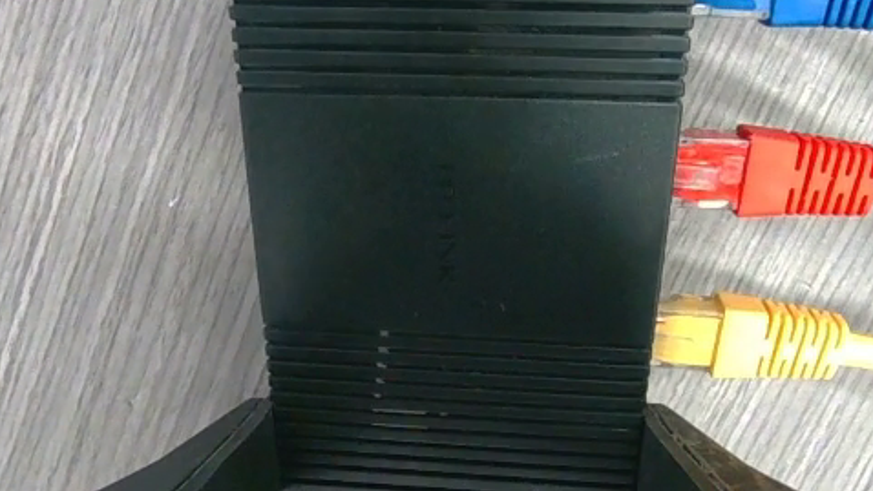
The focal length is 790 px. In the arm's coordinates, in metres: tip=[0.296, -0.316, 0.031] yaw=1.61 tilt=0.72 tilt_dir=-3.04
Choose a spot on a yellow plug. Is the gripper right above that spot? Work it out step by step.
Yellow plug: pixel (742, 336)
Going straight down, the gripper lands at: (448, 421)
Error right in the image ~ 0.052 m
Error up in the image ~ 0.018 m
Image right, in the arm's axes = (cos(yaw), sin(yaw)) = (cos(1.61), sin(1.61)) = (-0.039, 0.999)
Image up, in the arm's axes = (-sin(yaw), cos(yaw)) = (-0.999, -0.039)
Move = error right * image right + error up * image up = 0.052 * (-0.039, 0.999) + 0.018 * (-0.999, -0.039) = (-0.020, 0.051) m
New position = tip + move = (0.296, -0.316) + (-0.020, 0.051) = (0.276, -0.265) m
Distance to move = sqrt((-0.020)**2 + 0.051**2) = 0.055 m
Lined up (within 0.02 m)? 0.055 >= 0.02, so no
